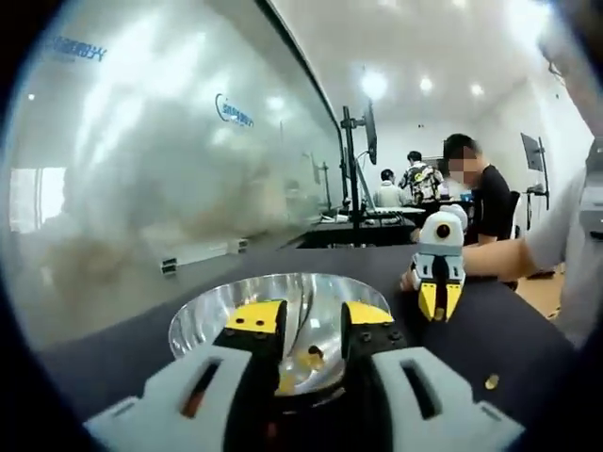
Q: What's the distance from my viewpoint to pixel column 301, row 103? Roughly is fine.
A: 147cm.
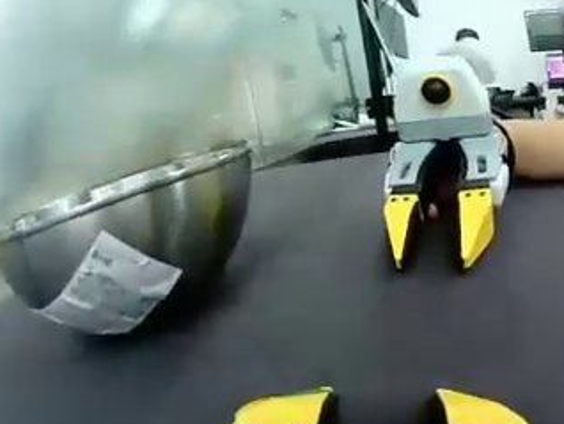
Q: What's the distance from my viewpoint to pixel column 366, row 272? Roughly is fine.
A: 24cm.
